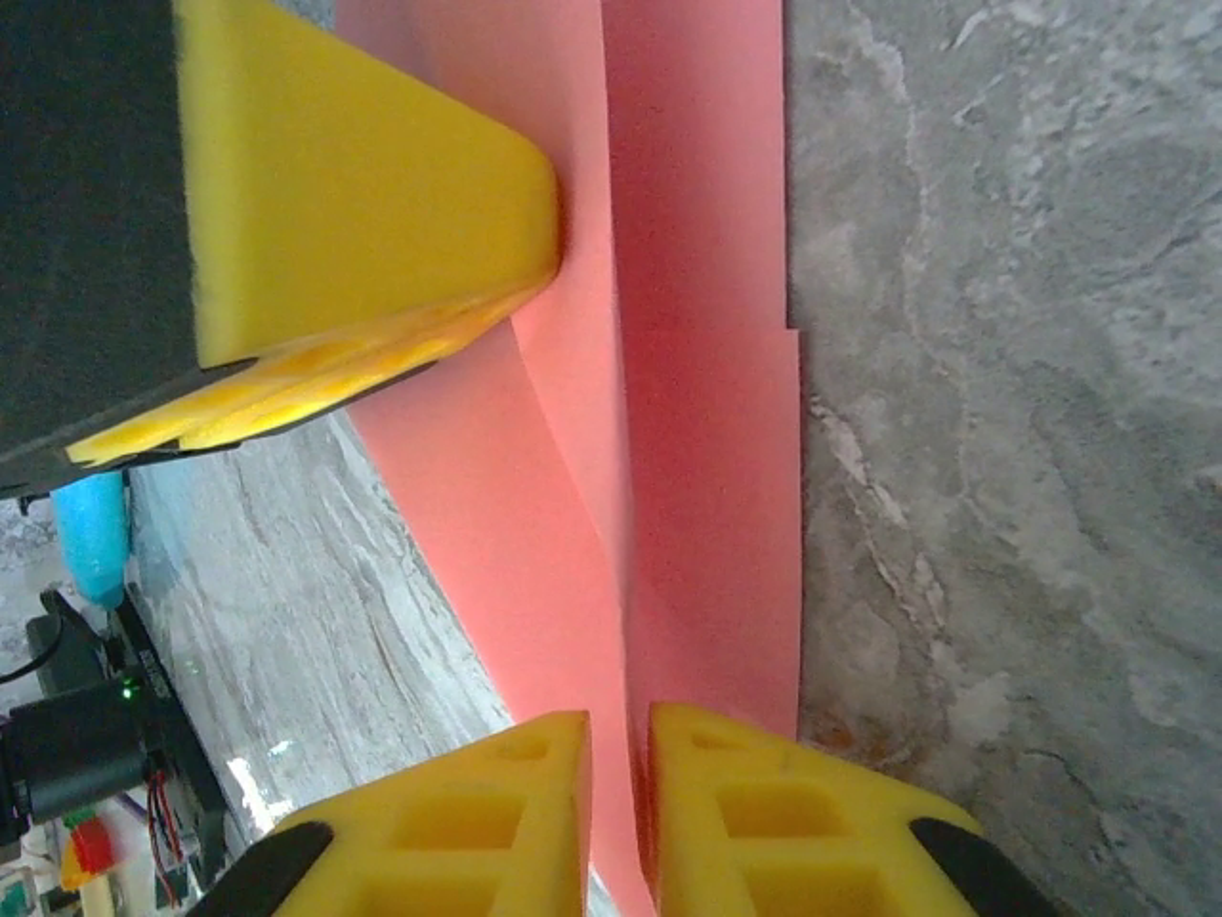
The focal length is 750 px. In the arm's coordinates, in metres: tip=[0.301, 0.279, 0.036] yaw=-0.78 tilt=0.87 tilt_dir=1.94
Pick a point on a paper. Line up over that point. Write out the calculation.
Paper: pixel (592, 469)
Where the gripper would land: (706, 700)
Offset right in the image ≈ -0.021 m
Offset up in the image ≈ 0.031 m
Image right, in the arm's axes = (cos(yaw), sin(yaw)) = (cos(-0.78), sin(-0.78)) = (0.711, -0.703)
Image up, in the arm's axes = (-sin(yaw), cos(yaw)) = (0.703, 0.711)
Move = offset right * image right + offset up * image up = -0.021 * (0.711, -0.703) + 0.031 * (0.703, 0.711) = (0.007, 0.037) m
Target = tip + move = (0.301, 0.279) + (0.007, 0.037) = (0.308, 0.316) m
Length of the move = sqrt(0.007^2 + 0.037^2) = 0.038 m
Lined up to begin with (within 0.02 m)? 0.038 >= 0.02, so no
